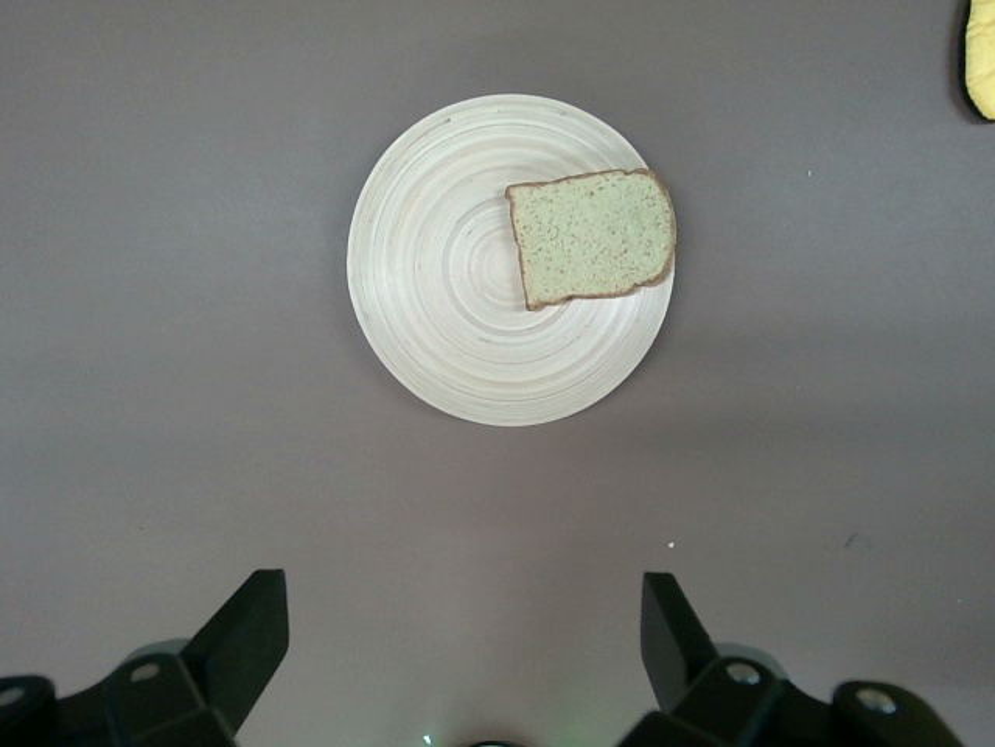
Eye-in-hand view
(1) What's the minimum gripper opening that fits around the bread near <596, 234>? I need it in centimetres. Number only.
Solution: 14.1
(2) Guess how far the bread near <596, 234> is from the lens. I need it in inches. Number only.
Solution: 21.4
